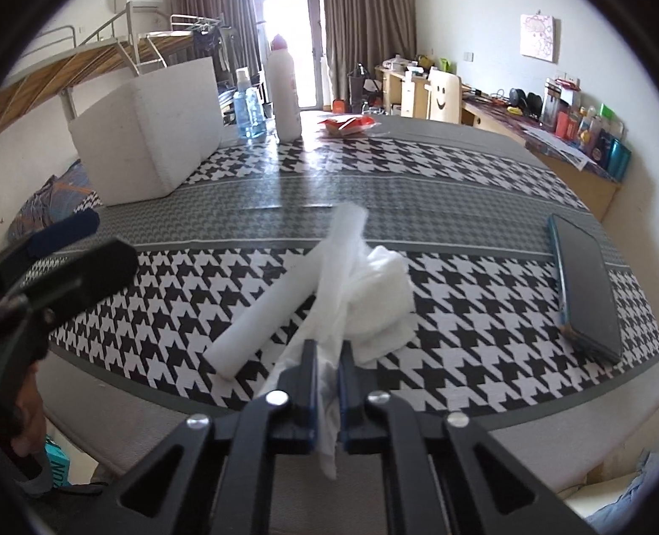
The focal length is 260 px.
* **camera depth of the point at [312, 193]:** 0.24 metres.
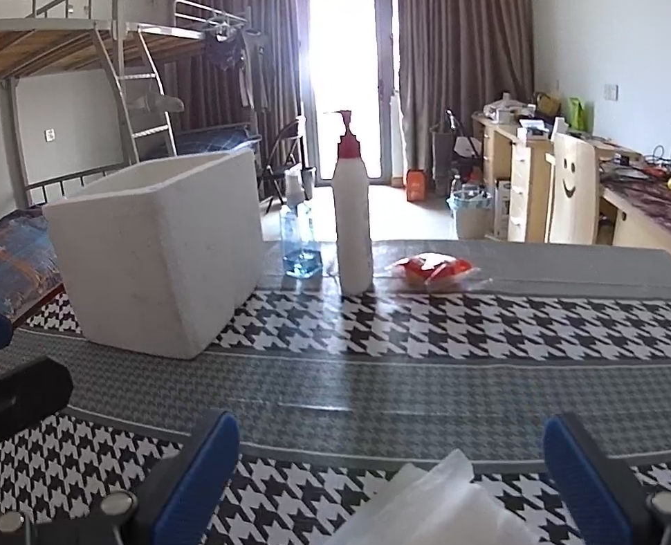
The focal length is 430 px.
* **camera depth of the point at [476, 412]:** 0.28 metres.
